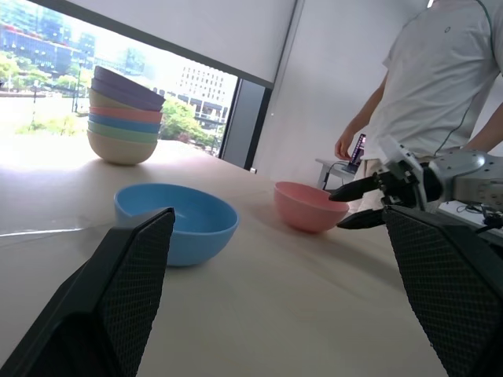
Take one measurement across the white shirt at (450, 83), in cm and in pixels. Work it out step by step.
True size ~ 30.5 cm
Edge pixels: (387, 66), (487, 94)
Size in the image = sqrt((487 - 387)**2 + (94 - 66)**2) = 104 px
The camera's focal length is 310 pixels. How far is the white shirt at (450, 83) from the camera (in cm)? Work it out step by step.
Distance from the camera = focal length * true size / size in the image = 310 * 30.5 / 104 = 90.9 cm
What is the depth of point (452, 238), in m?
0.07
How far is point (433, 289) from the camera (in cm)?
7.5
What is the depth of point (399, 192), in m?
0.37
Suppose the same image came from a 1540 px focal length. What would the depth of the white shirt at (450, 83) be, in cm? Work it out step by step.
Distance from the camera = focal length * true size / size in the image = 1540 * 30.5 / 104 = 451.6 cm
